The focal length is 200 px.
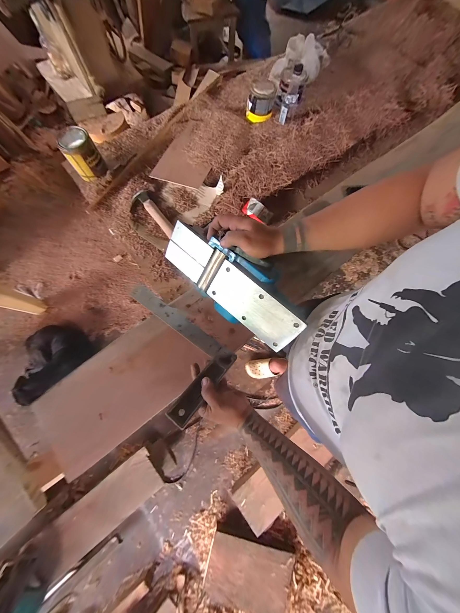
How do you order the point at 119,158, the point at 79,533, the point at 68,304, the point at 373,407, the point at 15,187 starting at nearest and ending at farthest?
the point at 373,407 → the point at 119,158 → the point at 79,533 → the point at 68,304 → the point at 15,187

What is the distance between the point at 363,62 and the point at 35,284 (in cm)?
240.5

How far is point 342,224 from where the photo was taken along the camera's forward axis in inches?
13.90

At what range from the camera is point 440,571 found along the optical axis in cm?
12.9

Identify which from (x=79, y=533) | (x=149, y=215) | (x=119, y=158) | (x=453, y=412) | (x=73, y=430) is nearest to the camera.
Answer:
(x=453, y=412)

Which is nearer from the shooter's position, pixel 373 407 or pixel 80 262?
pixel 373 407

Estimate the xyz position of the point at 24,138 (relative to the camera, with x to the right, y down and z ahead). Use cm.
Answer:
(-183.5, -150.3, 175.7)

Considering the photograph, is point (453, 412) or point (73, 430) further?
point (73, 430)

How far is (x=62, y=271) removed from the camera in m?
1.478

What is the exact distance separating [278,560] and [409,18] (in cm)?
295.6

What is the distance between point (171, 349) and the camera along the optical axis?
0.520 meters

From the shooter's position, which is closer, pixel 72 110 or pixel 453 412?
pixel 453 412

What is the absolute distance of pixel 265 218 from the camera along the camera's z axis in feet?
2.309

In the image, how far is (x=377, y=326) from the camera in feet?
0.785

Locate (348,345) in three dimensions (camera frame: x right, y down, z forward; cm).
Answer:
(17.6, 5.8, 29.1)

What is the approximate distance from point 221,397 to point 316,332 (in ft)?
0.738

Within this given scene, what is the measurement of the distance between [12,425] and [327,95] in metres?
2.371

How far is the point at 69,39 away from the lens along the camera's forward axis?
1.268 meters

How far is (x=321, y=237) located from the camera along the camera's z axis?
1.219 ft

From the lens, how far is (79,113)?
1423 millimetres

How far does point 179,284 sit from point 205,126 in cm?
67.2

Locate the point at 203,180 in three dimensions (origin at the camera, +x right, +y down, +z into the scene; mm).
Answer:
(-101, -481, 752)

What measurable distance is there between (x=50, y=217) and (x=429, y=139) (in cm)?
238.2
